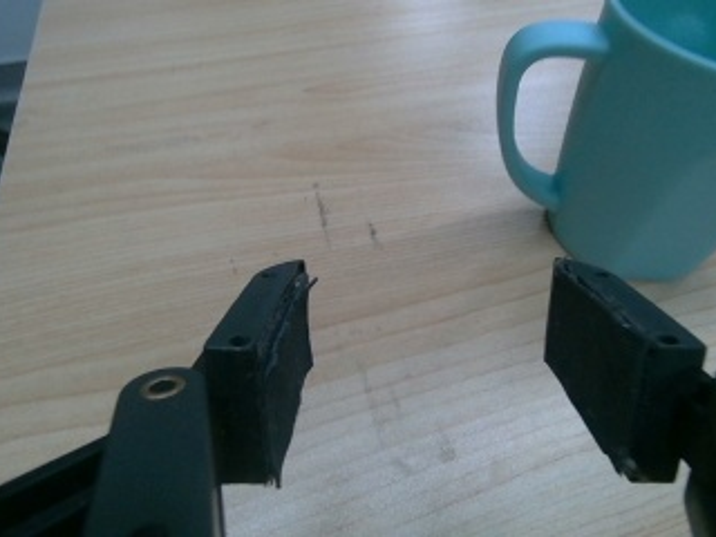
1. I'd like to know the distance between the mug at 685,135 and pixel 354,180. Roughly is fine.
about 145 millimetres
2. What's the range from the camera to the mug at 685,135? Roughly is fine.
about 143 millimetres
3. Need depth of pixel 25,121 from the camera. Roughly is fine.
about 276 millimetres
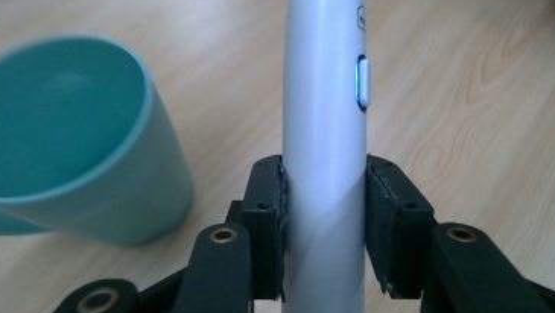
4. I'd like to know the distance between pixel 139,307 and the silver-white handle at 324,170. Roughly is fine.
about 53 millimetres
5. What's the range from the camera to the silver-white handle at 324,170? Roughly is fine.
about 89 millimetres
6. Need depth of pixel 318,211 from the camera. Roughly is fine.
about 88 millimetres
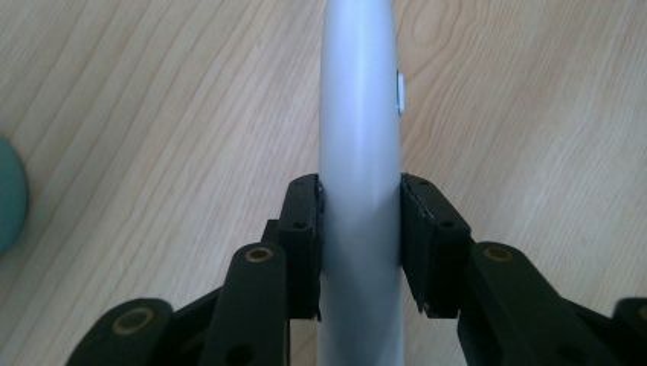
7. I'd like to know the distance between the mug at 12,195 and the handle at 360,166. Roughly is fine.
about 128 millimetres
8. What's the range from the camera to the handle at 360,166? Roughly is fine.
about 89 millimetres
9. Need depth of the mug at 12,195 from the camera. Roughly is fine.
about 120 millimetres
